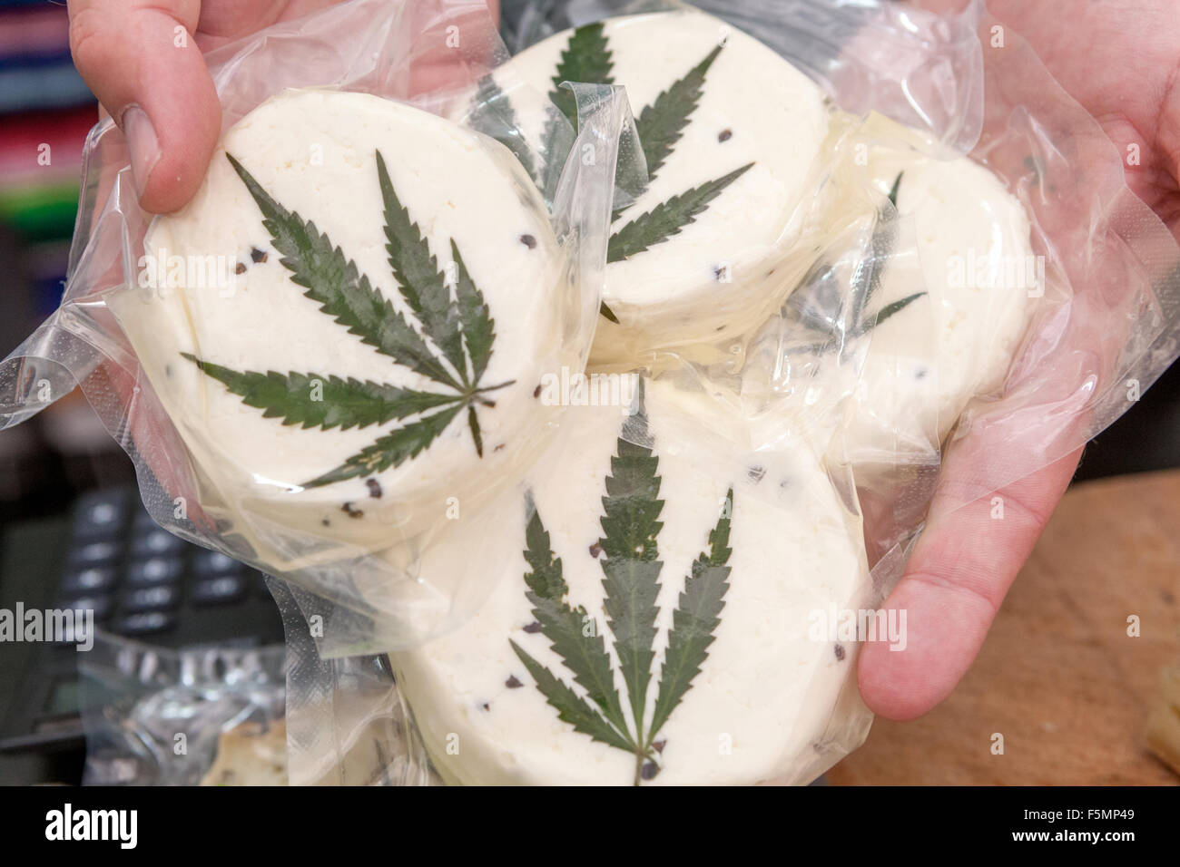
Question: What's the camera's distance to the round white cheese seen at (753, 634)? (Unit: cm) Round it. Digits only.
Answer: 26

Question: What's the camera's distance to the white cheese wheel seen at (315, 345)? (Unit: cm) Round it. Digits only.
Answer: 25

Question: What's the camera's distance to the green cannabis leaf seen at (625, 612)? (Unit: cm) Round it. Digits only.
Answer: 25

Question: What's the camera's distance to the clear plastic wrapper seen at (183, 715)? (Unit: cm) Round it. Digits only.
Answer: 35

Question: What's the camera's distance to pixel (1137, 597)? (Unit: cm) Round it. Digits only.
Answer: 37

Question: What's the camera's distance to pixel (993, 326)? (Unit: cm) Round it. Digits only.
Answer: 29

